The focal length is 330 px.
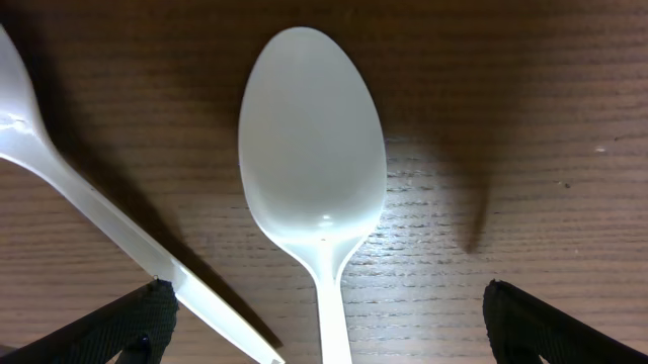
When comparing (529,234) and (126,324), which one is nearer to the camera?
(126,324)

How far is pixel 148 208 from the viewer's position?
3.60 inches

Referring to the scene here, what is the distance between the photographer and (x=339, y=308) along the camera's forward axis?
0.112 meters

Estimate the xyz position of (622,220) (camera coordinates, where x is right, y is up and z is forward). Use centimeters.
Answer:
(9.1, -1.2, 10.0)

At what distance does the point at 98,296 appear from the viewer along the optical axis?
0.108 meters

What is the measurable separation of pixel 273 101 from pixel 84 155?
0.051m

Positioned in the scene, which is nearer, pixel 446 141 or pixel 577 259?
pixel 446 141

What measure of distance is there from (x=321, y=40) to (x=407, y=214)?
0.053 metres

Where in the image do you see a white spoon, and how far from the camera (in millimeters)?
[315, 173], 87 millimeters

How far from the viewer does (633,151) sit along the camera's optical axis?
0.290 feet

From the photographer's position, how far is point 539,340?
71 mm

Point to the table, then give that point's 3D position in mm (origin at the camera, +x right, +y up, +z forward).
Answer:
[527,120], at (51, 16, 83)

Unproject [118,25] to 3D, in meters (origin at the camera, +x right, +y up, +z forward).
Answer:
(-0.044, 0.033, 0.069)

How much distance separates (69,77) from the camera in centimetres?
7.4

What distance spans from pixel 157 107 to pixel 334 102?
4.2cm

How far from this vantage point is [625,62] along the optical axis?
0.077m

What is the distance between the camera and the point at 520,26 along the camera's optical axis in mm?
72

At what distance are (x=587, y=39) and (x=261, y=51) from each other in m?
0.074
